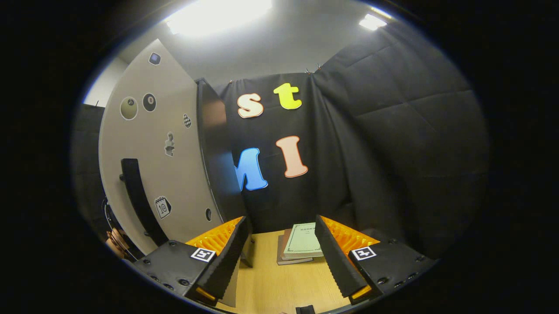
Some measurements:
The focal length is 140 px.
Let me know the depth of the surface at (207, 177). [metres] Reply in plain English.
The camera is separated from the surface at (207, 177) by 0.348 m.
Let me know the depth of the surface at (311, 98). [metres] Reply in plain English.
The camera is separated from the surface at (311, 98) by 0.885 m.
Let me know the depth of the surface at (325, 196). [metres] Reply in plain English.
The camera is separated from the surface at (325, 196) by 0.814 m.
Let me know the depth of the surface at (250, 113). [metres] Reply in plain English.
The camera is separated from the surface at (250, 113) by 0.880 m.
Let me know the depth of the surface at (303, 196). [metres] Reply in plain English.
The camera is separated from the surface at (303, 196) by 0.837 m.
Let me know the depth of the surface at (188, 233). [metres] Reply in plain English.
The camera is separated from the surface at (188, 233) by 0.196 m.
